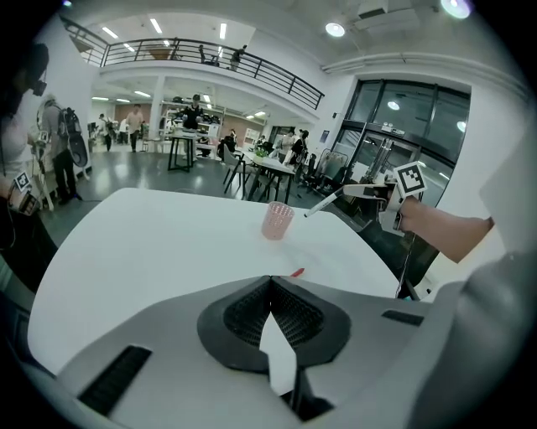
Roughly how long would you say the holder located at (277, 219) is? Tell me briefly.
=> Best guess, 5.1 inches.
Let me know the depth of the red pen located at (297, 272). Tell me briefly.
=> 12.4 inches.
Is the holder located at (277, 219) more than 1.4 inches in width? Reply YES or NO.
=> YES.
